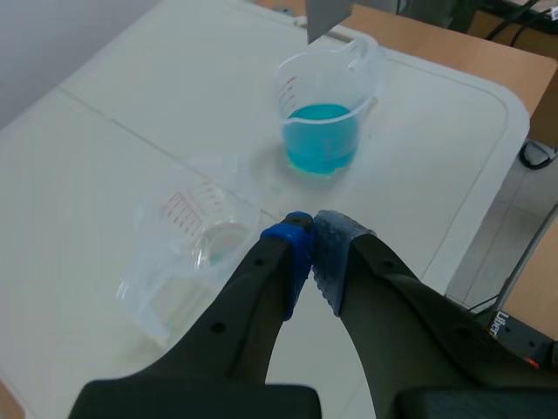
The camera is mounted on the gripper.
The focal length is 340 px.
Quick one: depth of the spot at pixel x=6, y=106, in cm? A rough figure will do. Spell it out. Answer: Fifty-five centimetres
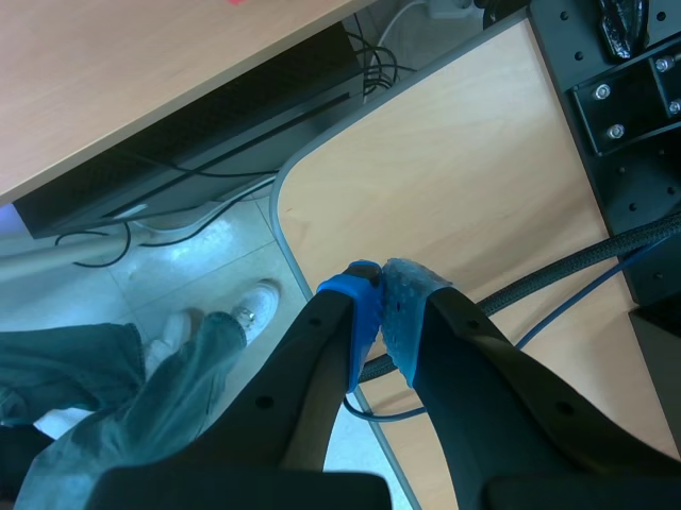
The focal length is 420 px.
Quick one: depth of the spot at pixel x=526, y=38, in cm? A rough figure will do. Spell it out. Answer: Thirty-one centimetres
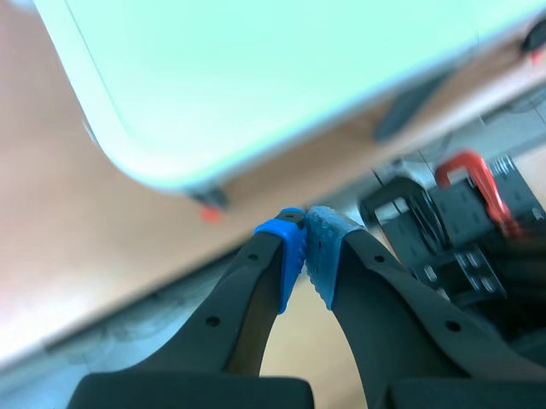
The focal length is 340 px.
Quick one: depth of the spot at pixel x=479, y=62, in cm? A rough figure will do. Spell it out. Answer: Forty-five centimetres
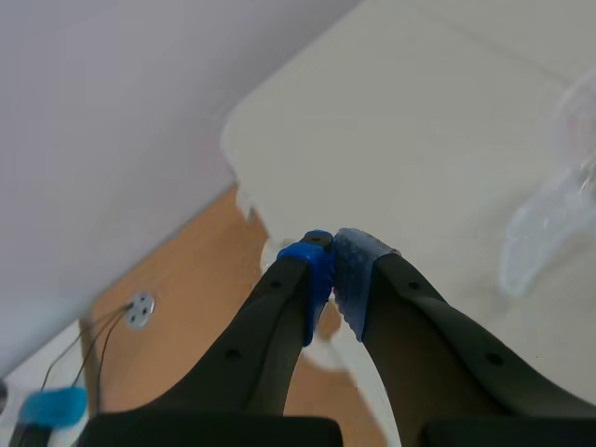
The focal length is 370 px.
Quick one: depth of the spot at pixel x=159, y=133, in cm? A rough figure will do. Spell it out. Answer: Fifty-nine centimetres
